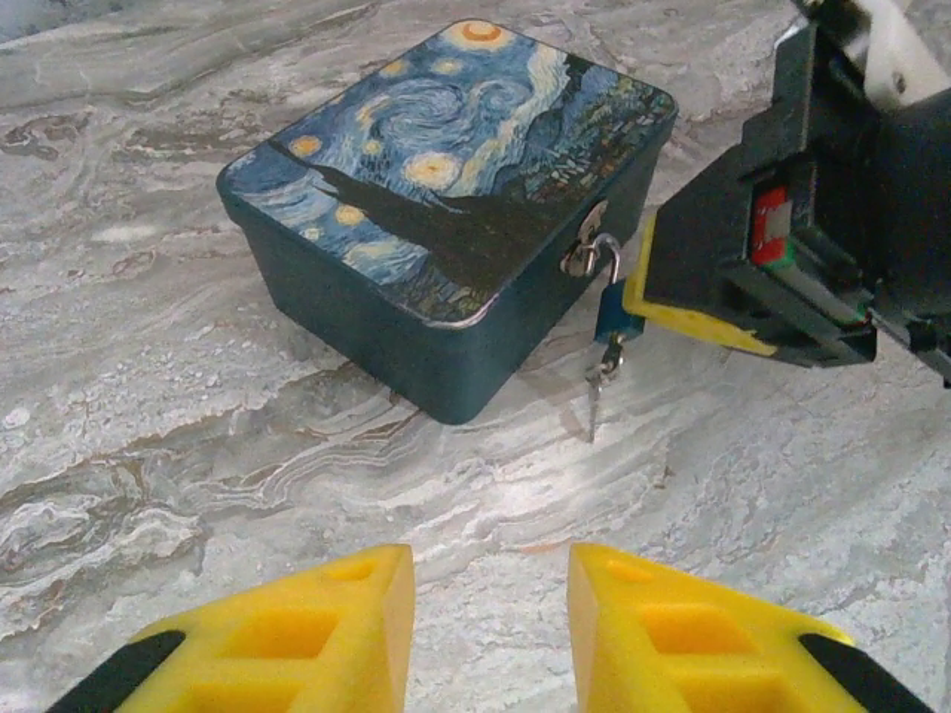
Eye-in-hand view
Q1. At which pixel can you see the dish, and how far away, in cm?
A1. The camera can't see the dish from here.

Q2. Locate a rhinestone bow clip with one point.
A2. I can't answer that: there isn't a rhinestone bow clip in the photo.

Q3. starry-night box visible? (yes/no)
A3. yes

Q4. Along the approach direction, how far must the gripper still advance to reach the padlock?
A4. roughly 16.2 cm

